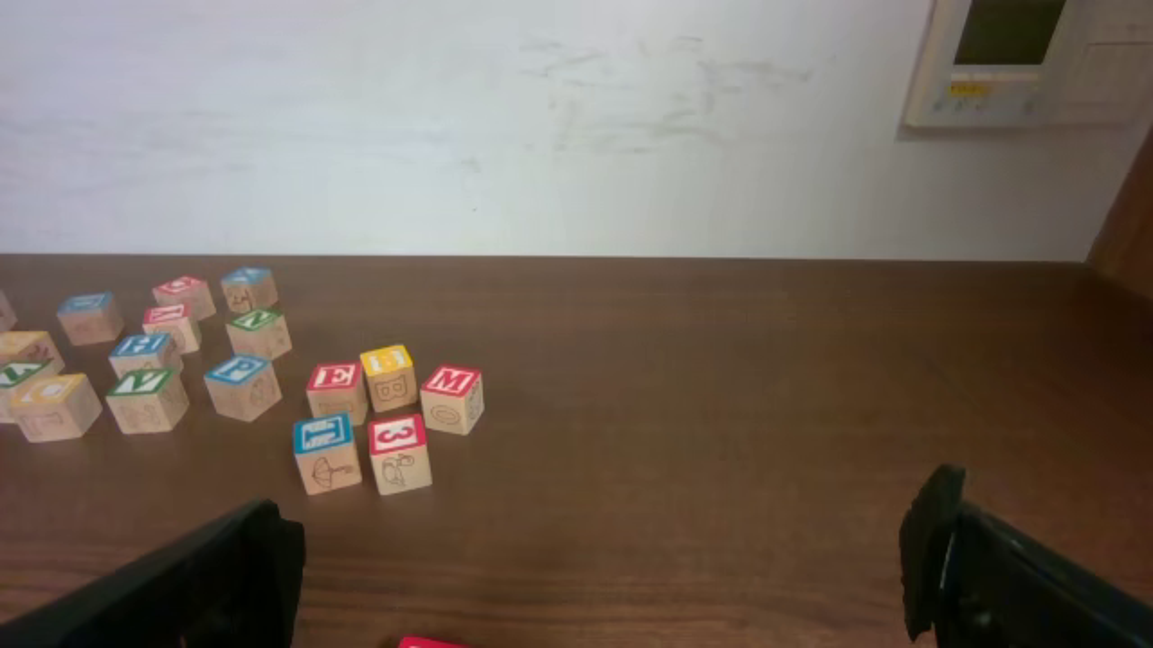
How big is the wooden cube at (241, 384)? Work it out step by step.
Real size: about 4.4 cm
Opposite edges: (233, 357), (253, 418)
Size in the image = sqrt((253 - 233)^2 + (418 - 357)^2) = 64 px
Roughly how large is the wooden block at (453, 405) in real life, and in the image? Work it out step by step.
Real size: about 4.0 cm
Opposite edges: (453, 368), (453, 431)
Size in the image = 431 - 368 = 63 px
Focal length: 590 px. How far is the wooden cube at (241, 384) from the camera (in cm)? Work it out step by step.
Depth = focal length * real size / size in the image = 590 * 4.4 / 64 = 40.6 cm
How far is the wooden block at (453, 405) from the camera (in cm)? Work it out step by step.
Depth = focal length * real size / size in the image = 590 * 4.0 / 63 = 37.5 cm
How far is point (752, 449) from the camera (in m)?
0.36
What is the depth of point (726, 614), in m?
0.27
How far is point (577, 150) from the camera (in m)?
0.58
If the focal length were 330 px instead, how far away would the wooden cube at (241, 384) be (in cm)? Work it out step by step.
Depth = focal length * real size / size in the image = 330 * 4.4 / 64 = 22.7 cm
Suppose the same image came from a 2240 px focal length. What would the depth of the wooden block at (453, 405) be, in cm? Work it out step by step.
Depth = focal length * real size / size in the image = 2240 * 4.0 / 63 = 142.2 cm
